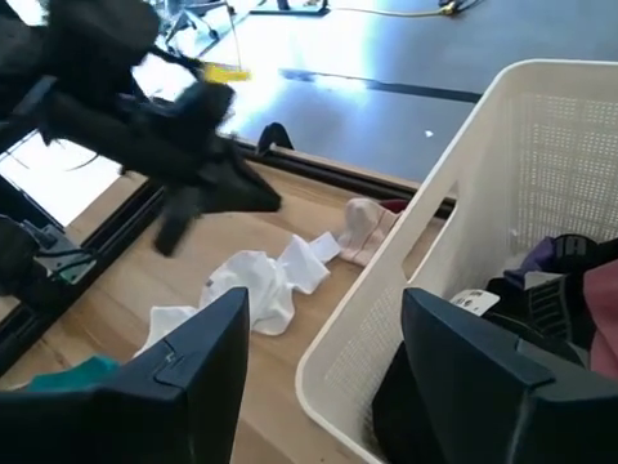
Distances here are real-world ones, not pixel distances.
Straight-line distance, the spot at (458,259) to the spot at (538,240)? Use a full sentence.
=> The spot at (458,259) and the spot at (538,240) sit about 12.4 centimetres from each other.
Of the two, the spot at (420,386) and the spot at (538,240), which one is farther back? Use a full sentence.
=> Between the spot at (420,386) and the spot at (538,240), the one lying at greater depth is the spot at (538,240).
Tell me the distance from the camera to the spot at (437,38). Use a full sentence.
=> The z-distance from the camera to the spot at (437,38) is 236.4 centimetres.
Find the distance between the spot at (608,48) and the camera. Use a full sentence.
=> The spot at (608,48) sits 188.0 centimetres from the camera.
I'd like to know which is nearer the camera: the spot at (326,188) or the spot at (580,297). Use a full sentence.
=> Comparing the spot at (326,188) and the spot at (580,297), the smaller distance from the camera belongs to the spot at (580,297).
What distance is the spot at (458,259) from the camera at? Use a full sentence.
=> The spot at (458,259) sits 34.8 centimetres from the camera.
